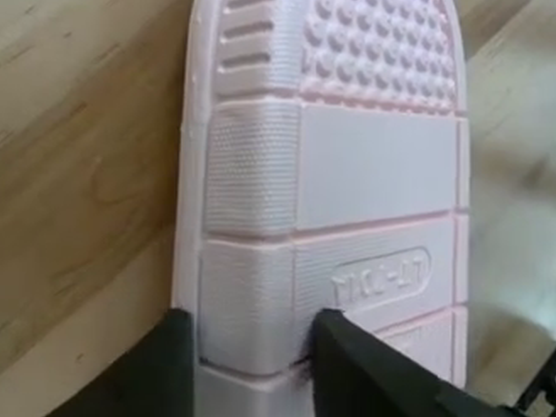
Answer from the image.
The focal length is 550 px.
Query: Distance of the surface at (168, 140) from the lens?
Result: Estimated at 13.5 centimetres.
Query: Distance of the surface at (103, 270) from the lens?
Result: Estimated at 13.4 centimetres.
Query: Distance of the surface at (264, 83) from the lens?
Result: Estimated at 10.2 centimetres.
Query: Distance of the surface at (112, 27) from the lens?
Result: Estimated at 11.6 centimetres.
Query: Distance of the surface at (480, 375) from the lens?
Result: Estimated at 36.4 centimetres.
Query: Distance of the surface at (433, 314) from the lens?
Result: Estimated at 14.6 centimetres.
